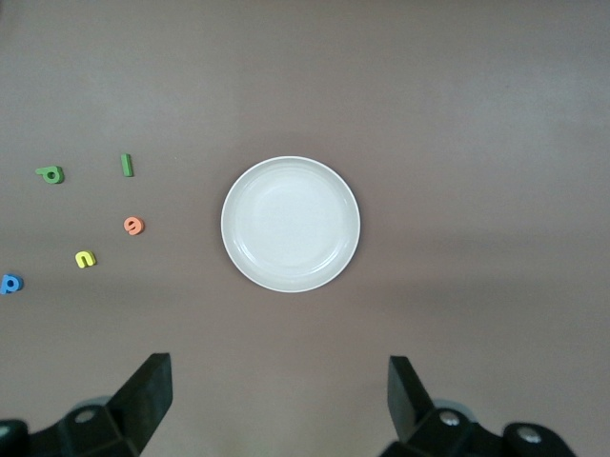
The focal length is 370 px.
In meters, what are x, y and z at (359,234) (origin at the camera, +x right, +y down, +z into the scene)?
(0.078, 0.007, 0.552)

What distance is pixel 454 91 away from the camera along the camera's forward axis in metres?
0.512

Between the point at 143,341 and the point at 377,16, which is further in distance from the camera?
the point at 143,341

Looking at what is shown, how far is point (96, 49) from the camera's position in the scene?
501 mm

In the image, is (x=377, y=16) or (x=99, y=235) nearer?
(x=377, y=16)

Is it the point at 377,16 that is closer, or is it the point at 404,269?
the point at 377,16

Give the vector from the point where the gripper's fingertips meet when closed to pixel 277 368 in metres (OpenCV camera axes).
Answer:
(-0.037, 0.166, 0.433)

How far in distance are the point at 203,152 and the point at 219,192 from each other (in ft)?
0.201

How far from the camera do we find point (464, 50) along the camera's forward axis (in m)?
0.502

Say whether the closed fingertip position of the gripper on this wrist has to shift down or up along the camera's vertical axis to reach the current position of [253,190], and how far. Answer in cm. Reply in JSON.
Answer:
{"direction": "up", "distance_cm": 11.6}

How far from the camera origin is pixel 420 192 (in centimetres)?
54.0

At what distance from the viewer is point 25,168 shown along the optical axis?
0.534 meters

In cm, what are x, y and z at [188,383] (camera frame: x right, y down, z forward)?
(-19.6, 25.2, 60.3)

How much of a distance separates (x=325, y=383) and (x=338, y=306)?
0.448 feet

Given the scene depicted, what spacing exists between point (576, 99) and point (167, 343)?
0.709 metres

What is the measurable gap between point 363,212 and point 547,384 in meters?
0.422

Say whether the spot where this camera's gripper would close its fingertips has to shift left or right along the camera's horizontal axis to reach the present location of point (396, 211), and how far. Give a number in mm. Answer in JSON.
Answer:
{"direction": "right", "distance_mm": 142}

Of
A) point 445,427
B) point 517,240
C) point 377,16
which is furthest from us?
point 517,240

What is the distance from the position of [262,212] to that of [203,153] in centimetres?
12.0

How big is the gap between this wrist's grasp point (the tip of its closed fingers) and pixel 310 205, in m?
0.387

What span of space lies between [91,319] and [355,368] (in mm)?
429

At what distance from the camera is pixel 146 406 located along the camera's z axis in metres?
0.126

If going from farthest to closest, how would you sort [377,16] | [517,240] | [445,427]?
[517,240] > [377,16] > [445,427]

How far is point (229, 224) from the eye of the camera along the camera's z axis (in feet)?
1.748

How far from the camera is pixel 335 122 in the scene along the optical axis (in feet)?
1.708

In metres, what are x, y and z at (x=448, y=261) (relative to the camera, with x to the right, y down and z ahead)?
(0.215, 0.048, 0.560)

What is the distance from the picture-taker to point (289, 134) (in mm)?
524
